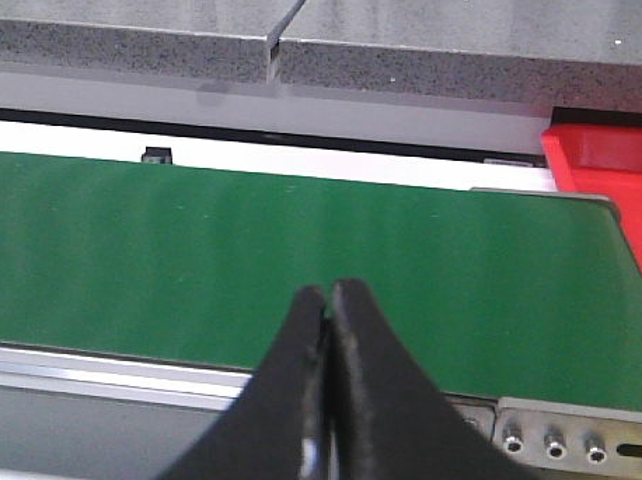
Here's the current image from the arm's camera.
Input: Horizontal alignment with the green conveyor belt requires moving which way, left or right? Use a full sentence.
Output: Aligning the TCP with the green conveyor belt requires a shift to the right.
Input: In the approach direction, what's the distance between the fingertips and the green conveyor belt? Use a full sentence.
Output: The forward offset of the green conveyor belt from the gripper's fingertips along the gripper's pointing direction is 16.1 cm.
